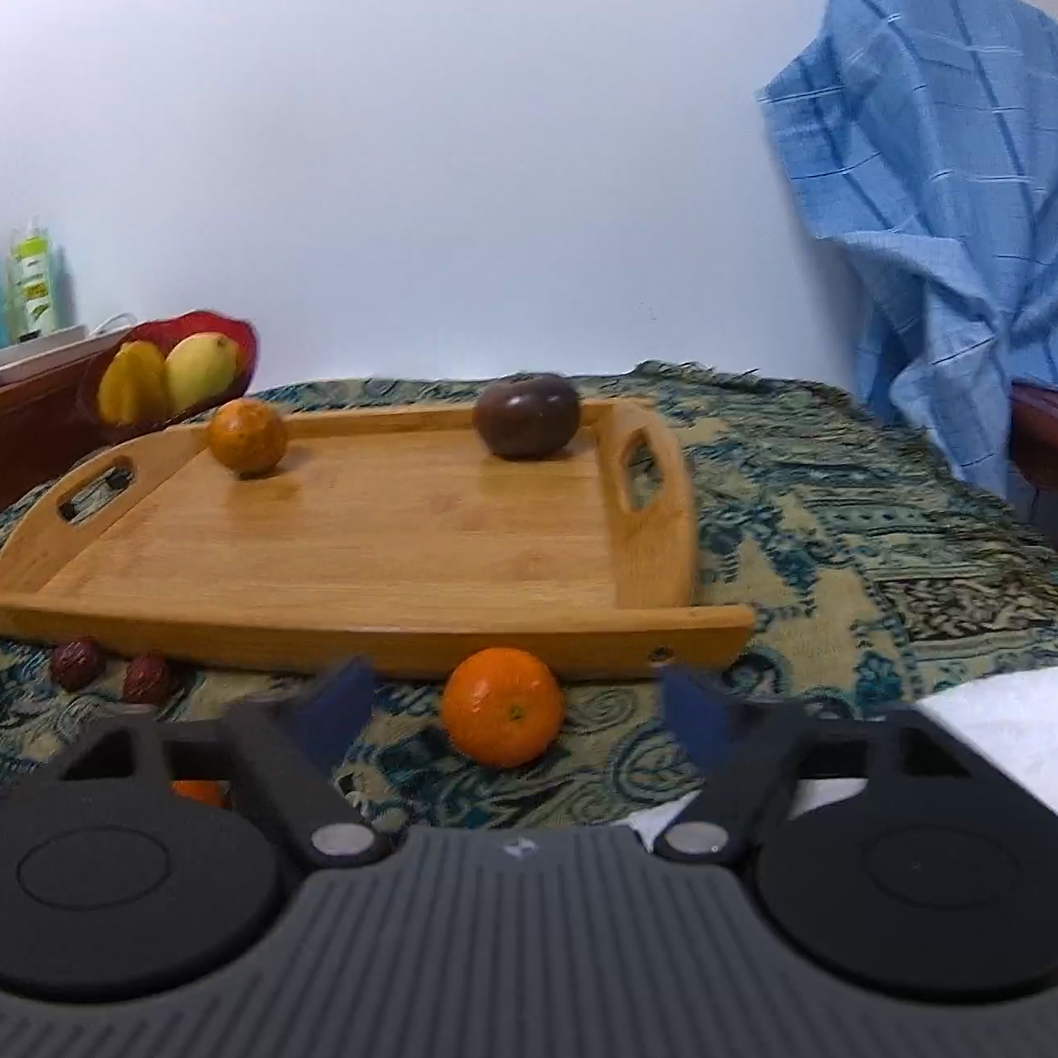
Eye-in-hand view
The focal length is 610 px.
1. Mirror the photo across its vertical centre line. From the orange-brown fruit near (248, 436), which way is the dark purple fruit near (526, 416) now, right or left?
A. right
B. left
B. left
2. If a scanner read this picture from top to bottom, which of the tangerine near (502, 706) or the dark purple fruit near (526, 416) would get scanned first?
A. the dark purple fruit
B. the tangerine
A. the dark purple fruit
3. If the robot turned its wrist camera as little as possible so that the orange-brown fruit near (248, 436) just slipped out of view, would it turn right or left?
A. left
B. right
B. right
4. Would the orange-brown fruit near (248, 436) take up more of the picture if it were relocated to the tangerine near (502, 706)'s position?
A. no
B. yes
B. yes
